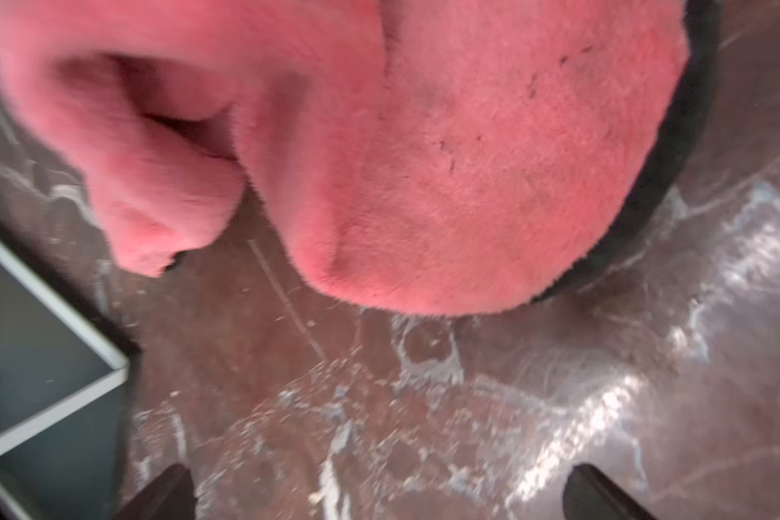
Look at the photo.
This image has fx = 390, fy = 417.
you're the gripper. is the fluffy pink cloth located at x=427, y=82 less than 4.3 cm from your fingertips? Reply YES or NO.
NO
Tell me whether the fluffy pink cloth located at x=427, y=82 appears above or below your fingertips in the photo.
above
